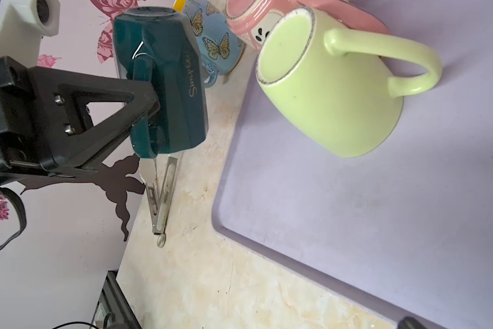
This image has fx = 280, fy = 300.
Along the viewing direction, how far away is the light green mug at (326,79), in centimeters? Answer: 19 cm.
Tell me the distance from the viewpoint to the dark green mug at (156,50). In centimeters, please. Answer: Estimated at 23 cm.
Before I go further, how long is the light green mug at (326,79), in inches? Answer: I'd guess 5 in.
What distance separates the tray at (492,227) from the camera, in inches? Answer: I'd say 6 in.
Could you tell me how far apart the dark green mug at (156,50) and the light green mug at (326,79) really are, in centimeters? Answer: Roughly 14 cm in a straight line.
